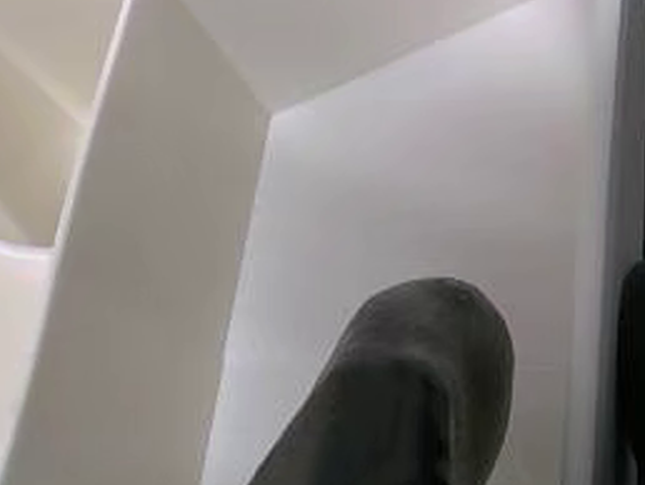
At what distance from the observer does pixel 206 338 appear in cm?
12.7

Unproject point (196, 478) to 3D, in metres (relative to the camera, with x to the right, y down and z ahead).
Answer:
(-0.016, 0.030, 0.131)

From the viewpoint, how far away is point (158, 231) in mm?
134

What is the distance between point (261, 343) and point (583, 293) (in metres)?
0.044

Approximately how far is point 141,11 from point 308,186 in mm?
32

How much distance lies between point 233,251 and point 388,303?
23 mm

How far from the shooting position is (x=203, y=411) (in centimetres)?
12.9

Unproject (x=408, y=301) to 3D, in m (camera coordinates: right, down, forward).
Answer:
(0.009, 0.006, 0.107)

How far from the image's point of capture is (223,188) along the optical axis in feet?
0.434

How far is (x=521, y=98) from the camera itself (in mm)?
119

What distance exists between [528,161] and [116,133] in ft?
0.170

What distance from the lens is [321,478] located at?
0.063 meters

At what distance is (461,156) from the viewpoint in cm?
12.0

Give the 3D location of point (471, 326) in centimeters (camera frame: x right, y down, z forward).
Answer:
(1.4, 0.8, 9.5)

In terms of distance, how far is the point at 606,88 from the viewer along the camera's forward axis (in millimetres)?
114

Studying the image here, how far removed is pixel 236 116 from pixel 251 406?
0.039 metres

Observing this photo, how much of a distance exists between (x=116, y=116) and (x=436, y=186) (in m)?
0.041

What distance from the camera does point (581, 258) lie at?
0.096 meters
